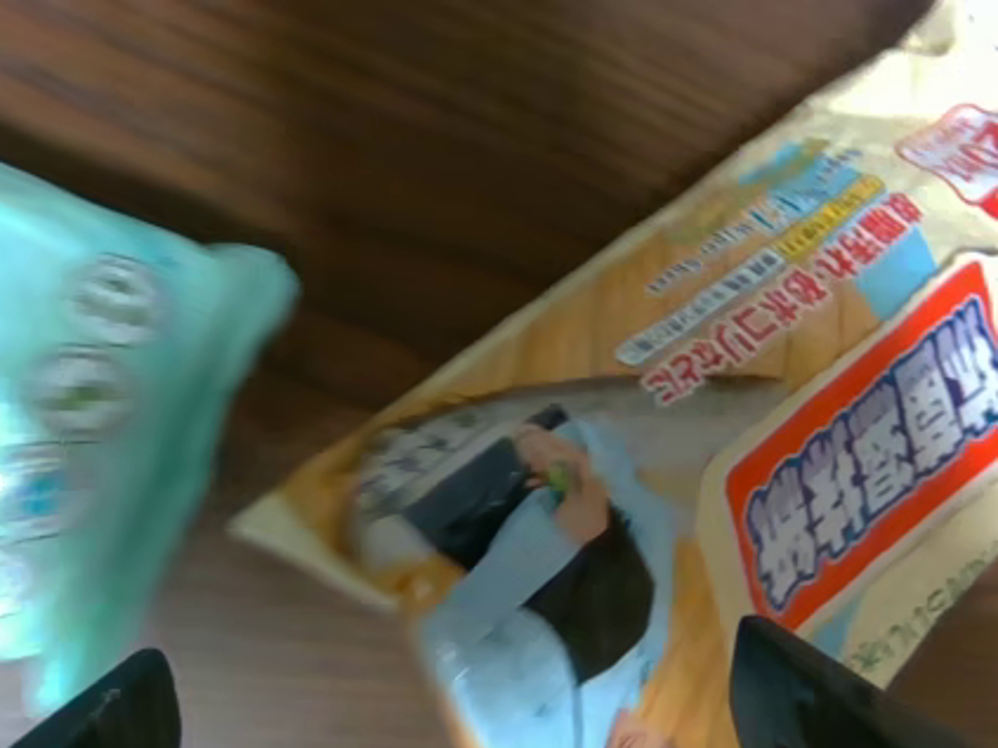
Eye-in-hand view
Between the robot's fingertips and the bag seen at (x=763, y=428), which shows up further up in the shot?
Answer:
The bag seen at (x=763, y=428).
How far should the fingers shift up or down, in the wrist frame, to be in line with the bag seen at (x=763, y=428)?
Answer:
Up: 1.7 cm.
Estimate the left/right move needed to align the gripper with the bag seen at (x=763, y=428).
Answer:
Right: 5.6 cm.
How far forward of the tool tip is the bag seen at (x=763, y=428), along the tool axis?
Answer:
Around 4.5 cm.
